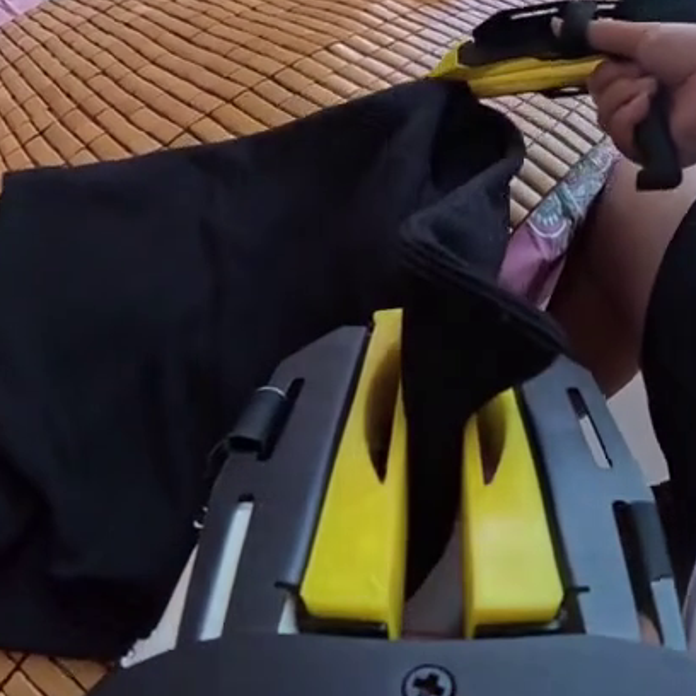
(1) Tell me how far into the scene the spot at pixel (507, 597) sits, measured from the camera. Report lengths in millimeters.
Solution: Approx. 61 mm
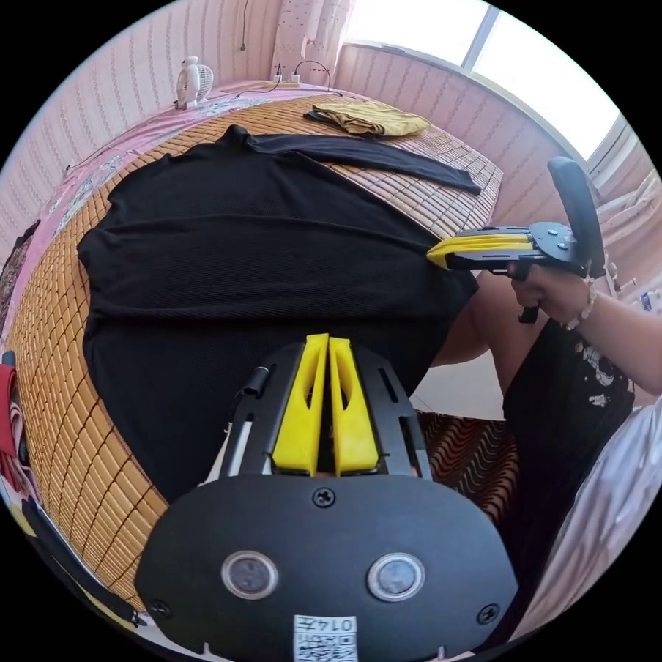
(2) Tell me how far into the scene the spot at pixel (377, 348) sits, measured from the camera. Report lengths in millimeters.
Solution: Approx. 208 mm
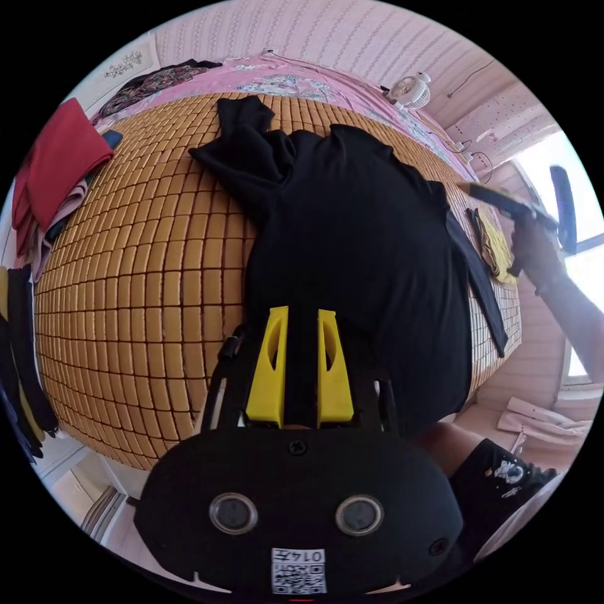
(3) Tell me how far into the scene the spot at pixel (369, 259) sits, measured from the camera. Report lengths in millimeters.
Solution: Approx. 250 mm
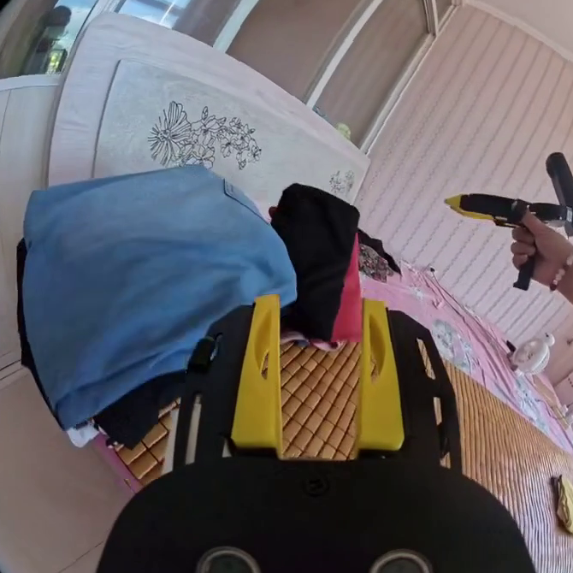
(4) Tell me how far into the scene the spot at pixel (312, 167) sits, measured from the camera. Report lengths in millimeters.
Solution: Approx. 1222 mm
